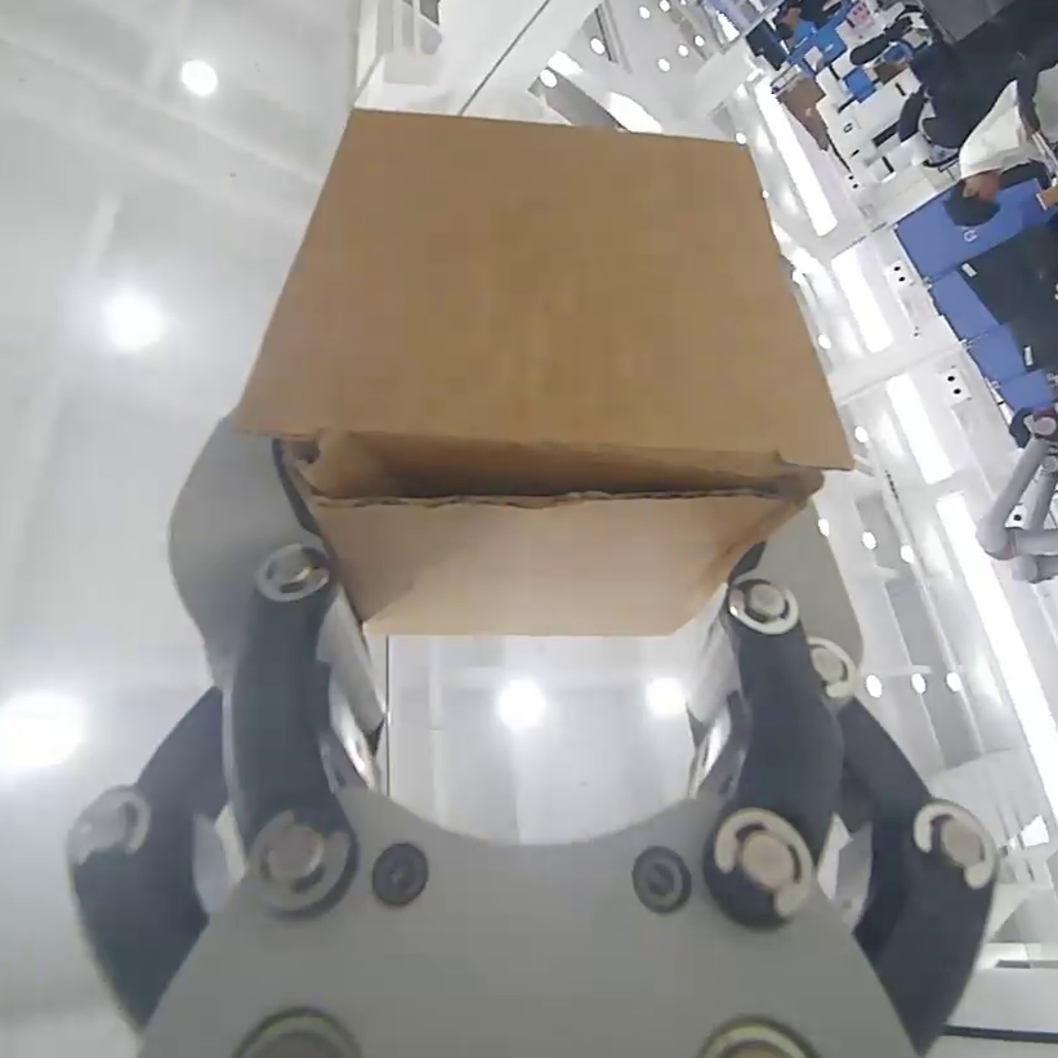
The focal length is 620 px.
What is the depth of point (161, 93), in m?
5.127
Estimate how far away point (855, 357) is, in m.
7.070
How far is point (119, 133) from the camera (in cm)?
478.4
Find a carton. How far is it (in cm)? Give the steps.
Position in the image: (522, 364)
Opposite edges: (254, 363), (834, 403)
Span in pixels = sqrt((834 - 254)**2 + (403 - 363)**2) = 581 px
Actual span ~ 8.0 cm
Distance = focal length * actual span / span in pixels = 620 * 8.0 / 581 = 8.5 cm
